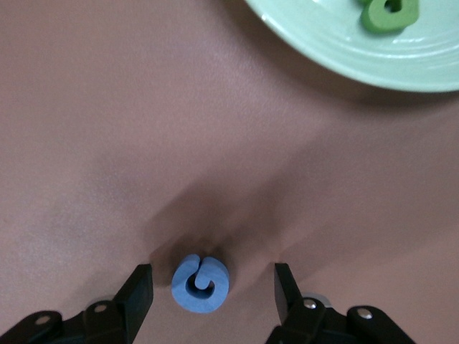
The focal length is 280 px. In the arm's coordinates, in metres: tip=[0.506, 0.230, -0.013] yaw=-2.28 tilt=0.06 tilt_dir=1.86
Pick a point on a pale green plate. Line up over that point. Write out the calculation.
Pale green plate: at (417, 59)
Where the gripper would land: (212, 274)
Offset right in the image ≈ 0.100 m
Offset up in the image ≈ 0.116 m
Image right, in the arm's axes = (cos(yaw), sin(yaw)) = (cos(-2.28), sin(-2.28)) = (-0.651, -0.759)
Image up, in the arm's axes = (-sin(yaw), cos(yaw)) = (0.759, -0.651)
Move = offset right · image right + offset up · image up = 0.100 · (-0.651, -0.759) + 0.116 · (0.759, -0.651) = (0.023, -0.151) m
Target = tip + move = (0.506, 0.230) + (0.023, -0.151) = (0.529, 0.079) m
Length of the move = √(0.023² + (-0.151)²) = 0.153 m
Lined up before moving (within 0.02 m)? 0.153 ≥ 0.02, so no
